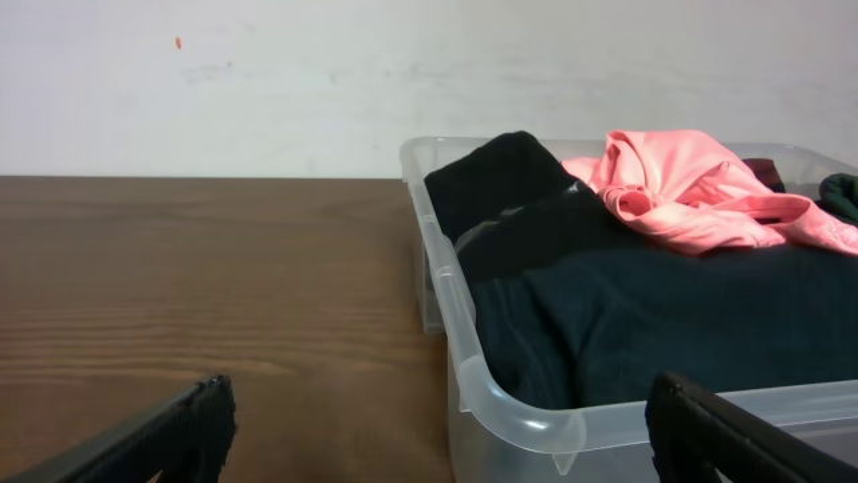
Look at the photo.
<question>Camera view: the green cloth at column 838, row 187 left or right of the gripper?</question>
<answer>Right!</answer>
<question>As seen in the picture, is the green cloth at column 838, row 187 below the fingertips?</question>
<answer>Nope.</answer>
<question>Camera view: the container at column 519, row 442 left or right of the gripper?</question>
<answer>Right!</answer>
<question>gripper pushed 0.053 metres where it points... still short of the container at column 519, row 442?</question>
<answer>Nope.</answer>
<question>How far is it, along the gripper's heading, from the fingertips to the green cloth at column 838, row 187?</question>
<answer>Roughly 0.229 metres.</answer>
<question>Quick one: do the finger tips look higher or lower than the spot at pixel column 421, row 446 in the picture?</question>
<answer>Higher.</answer>
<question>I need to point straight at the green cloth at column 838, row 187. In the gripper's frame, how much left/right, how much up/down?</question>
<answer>0.295 metres right; 0.030 metres down.</answer>
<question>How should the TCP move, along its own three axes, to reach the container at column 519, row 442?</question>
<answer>0.029 metres right; 0.045 metres down; 0.025 metres forward.</answer>
